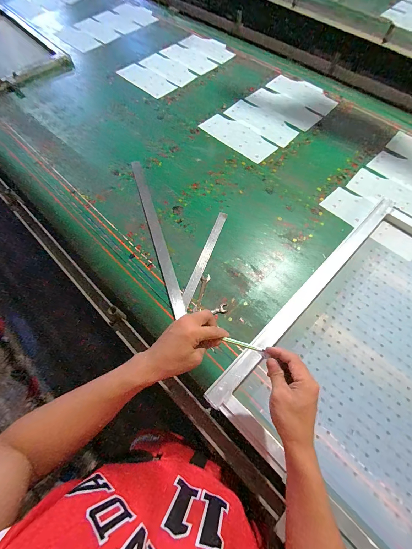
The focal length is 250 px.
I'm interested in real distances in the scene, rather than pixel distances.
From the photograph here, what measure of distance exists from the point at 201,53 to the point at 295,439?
1.42 meters

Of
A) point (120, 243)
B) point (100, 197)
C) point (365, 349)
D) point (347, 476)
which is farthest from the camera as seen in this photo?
point (100, 197)

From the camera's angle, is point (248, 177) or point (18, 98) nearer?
point (248, 177)

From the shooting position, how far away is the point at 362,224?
70.6 centimetres

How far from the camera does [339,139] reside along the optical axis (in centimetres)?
87.9

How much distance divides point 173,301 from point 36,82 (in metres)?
1.13

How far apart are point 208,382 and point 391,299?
49.7 cm

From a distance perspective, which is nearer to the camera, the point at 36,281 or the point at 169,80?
the point at 169,80

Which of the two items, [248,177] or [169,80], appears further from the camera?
[169,80]

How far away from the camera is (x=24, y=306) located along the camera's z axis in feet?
5.00

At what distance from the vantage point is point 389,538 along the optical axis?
442 mm

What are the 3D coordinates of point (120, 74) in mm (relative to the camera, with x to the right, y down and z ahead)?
(-363, -852, 1080)

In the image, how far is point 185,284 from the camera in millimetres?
672

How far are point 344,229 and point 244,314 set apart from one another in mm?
388

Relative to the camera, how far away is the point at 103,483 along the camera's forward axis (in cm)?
30.1

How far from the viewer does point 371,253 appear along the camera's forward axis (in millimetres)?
693

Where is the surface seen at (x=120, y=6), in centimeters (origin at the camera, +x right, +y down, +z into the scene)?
(-43.8, -137.6, 130.7)

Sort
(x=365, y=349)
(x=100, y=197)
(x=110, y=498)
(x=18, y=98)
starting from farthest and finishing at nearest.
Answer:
(x=18, y=98)
(x=100, y=197)
(x=365, y=349)
(x=110, y=498)

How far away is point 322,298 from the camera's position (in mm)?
643

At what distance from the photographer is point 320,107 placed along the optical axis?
94.6 cm

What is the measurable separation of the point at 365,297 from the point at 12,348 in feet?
5.76

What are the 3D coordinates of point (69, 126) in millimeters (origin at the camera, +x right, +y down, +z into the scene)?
(-513, -555, 953)

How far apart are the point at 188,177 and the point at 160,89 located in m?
0.48
